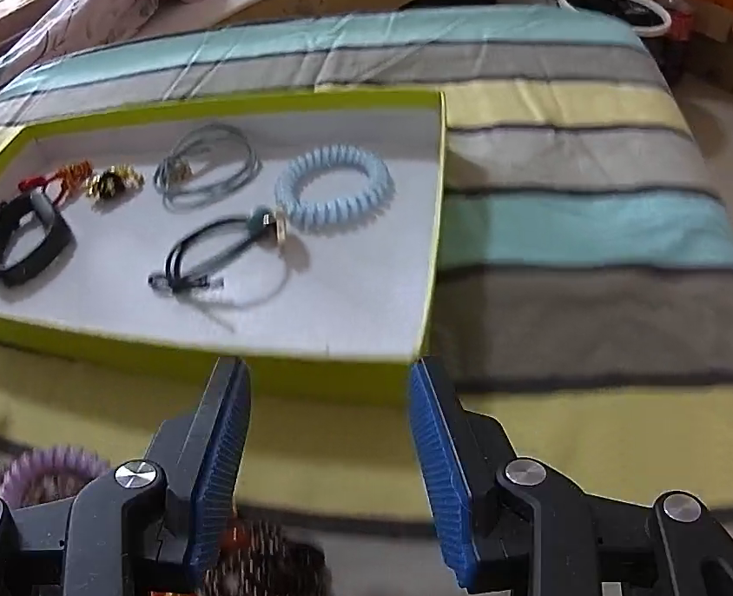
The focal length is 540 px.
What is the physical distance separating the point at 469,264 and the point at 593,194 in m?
0.075

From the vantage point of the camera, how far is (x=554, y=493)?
0.077 m

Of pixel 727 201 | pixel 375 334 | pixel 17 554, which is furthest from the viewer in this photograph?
pixel 727 201

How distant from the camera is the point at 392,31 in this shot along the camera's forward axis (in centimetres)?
35.5

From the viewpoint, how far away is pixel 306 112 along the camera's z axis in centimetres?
26.4

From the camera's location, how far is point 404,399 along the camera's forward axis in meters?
0.176

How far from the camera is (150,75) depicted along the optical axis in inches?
14.65

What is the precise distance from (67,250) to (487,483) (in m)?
0.253

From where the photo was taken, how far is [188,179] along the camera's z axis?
275 millimetres

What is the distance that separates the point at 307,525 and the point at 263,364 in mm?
55

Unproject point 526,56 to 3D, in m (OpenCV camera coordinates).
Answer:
(0.108, -0.155, 0.313)

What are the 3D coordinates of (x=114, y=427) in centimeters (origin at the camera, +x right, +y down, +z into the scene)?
(-9.7, 5.3, 18.9)

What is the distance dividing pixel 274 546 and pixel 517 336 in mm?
111

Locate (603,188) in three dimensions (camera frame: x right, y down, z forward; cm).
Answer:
(11.3, -4.9, 23.2)

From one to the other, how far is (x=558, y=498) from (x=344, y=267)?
6.23 inches

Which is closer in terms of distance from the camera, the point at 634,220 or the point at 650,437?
the point at 650,437

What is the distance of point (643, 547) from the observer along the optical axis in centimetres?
6.9

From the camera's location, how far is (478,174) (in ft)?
0.823

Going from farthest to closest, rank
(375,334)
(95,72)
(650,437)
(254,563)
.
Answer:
(95,72)
(375,334)
(650,437)
(254,563)

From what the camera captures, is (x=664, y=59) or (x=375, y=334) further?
(x=664, y=59)

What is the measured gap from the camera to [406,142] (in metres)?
0.262

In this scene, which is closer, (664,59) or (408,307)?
(408,307)

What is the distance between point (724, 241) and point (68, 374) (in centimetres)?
29.6
